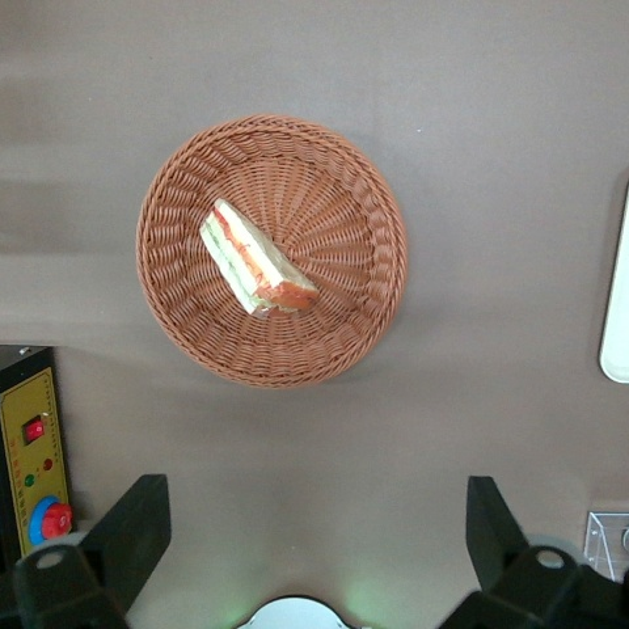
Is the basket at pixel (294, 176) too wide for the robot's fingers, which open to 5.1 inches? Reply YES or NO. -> YES
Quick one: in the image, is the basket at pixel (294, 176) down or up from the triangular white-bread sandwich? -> Up
